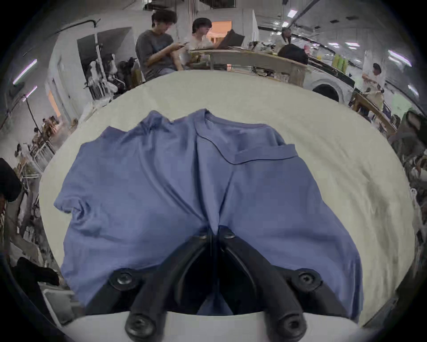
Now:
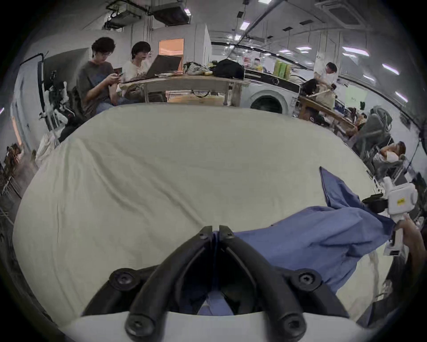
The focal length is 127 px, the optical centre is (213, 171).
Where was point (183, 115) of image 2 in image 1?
[269, 82]
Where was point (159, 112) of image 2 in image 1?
[242, 76]
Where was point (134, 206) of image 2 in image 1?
[280, 123]
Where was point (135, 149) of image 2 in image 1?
[249, 91]
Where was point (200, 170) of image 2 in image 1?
[314, 117]
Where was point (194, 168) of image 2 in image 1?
[310, 115]
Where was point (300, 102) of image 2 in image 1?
[355, 97]
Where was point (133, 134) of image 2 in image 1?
[234, 84]
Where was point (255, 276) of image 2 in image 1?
on the gripper
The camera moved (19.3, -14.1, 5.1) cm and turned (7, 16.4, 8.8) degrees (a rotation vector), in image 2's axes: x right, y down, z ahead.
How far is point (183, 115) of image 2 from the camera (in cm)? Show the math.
Match in image 1: (269, 82)
Lens distortion: too large to triangulate
Estimated depth ≈ 53.0 cm
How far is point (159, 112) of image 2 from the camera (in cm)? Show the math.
Match in image 1: (242, 76)
Lens distortion: too large to triangulate
Estimated depth ≈ 56.5 cm
